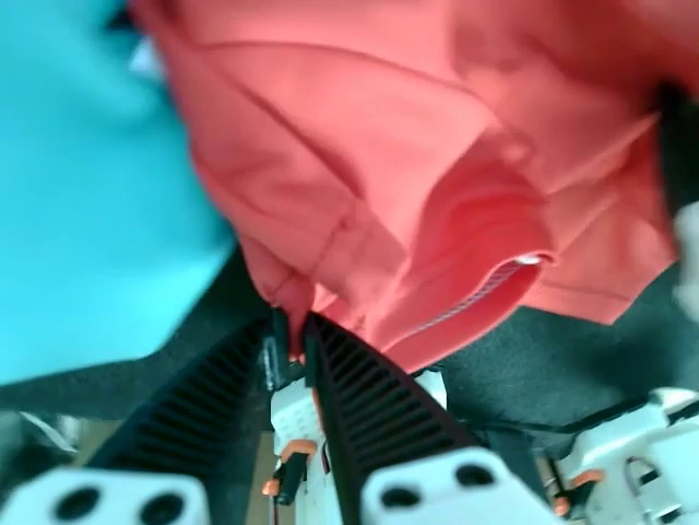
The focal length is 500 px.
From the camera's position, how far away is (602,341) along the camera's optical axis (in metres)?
0.241

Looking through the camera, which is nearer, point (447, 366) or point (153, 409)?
point (153, 409)

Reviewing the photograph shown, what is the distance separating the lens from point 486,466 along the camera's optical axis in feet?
0.255

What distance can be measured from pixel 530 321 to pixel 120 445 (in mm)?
191

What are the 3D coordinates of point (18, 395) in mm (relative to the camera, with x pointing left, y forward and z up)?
(147, 228, -64)

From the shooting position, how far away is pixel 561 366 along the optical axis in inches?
9.76

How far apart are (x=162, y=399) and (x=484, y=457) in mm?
57

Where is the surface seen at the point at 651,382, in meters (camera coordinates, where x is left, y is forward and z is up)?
(-0.164, 0.261, -0.066)

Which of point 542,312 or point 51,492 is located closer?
point 51,492

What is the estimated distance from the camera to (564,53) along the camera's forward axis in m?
0.154

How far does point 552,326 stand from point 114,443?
0.202 metres

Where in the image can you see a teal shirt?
(86, 186)

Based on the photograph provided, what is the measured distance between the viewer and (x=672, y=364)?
254 millimetres

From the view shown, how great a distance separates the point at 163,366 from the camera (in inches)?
8.98

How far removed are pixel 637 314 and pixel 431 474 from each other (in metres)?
0.201

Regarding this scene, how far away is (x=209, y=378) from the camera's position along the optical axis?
10.0 cm

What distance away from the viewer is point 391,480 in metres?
0.075

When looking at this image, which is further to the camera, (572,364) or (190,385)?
(572,364)
